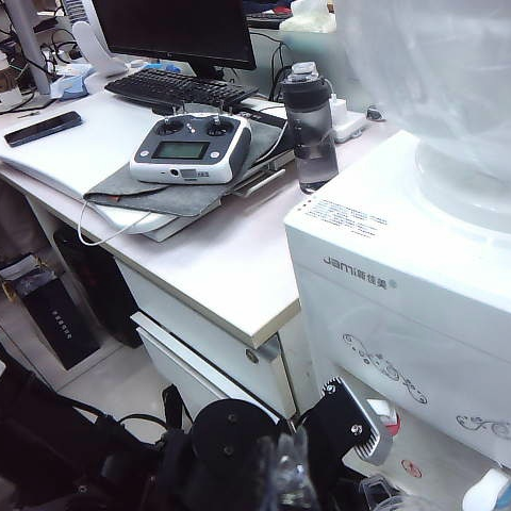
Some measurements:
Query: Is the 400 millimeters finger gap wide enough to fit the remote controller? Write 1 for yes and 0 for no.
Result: 1
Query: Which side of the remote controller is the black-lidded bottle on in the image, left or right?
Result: Right.
